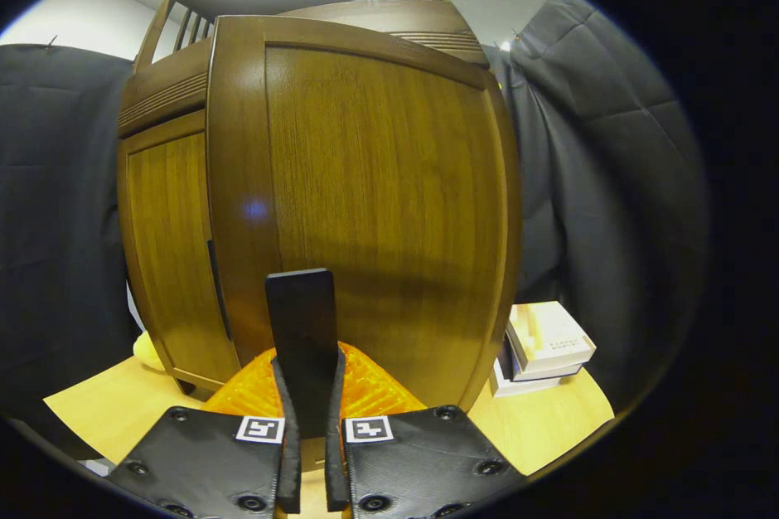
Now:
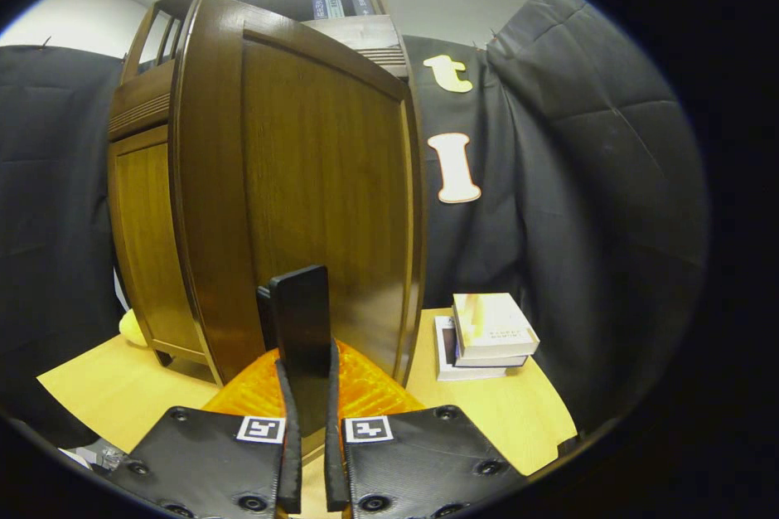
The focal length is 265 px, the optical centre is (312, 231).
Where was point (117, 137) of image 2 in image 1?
[128, 132]
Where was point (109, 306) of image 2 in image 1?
[122, 325]
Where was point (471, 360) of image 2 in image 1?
[530, 373]
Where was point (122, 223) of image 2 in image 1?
[134, 234]
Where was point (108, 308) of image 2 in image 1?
[121, 328]
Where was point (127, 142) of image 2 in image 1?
[140, 137]
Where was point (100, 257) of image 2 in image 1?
[112, 272]
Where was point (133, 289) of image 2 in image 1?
[148, 310]
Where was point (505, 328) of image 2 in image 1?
[563, 338]
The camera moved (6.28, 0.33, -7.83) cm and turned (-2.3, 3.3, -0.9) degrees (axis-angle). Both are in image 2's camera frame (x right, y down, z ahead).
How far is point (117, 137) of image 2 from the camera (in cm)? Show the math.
Same point in image 1: (128, 132)
Lens distortion: too large to triangulate
Depth by eye ≈ 39.5 cm
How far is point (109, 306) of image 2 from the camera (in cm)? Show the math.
Same point in image 1: (122, 325)
Lens distortion: too large to triangulate
Depth by eye ≈ 74.8 cm
